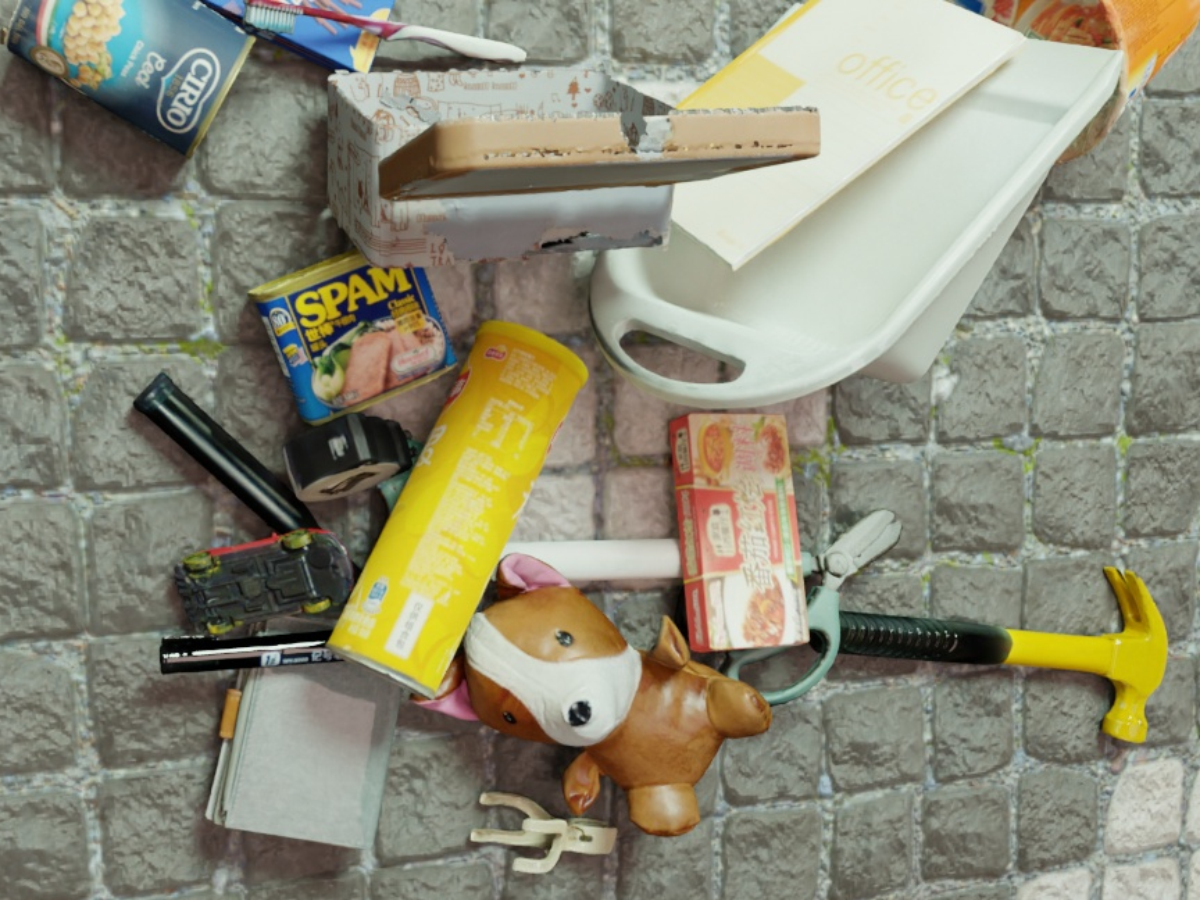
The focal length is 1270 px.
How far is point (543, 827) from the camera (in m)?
0.82
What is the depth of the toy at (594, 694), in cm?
78.9
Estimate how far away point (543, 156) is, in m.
0.60
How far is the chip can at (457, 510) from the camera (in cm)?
73.3
